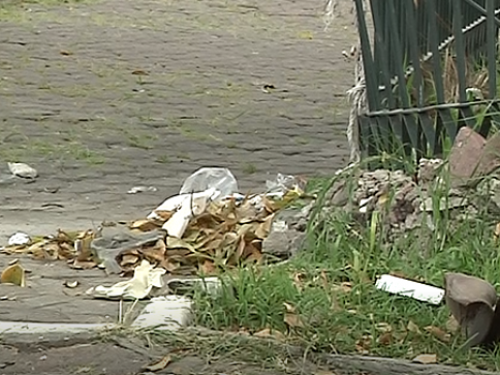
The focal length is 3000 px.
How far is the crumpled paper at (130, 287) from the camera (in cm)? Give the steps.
Opposite edges: (88, 293), (166, 271)
Physical size ≈ 22.4 cm
Size in the image = sqrt((166 - 88)^2 + (293 - 271)^2) = 81 px
Depth = focal length * physical size / size in the image = 3000 * 22.4 / 81 = 829.6 cm
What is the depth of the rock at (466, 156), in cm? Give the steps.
Opposite edges: (472, 129), (453, 185)
Physical size ≈ 17.2 cm
Size in the image = sqrt((472 - 453)^2 + (185 - 129)^2) = 59 px
Depth = focal length * physical size / size in the image = 3000 * 17.2 / 59 = 874.6 cm
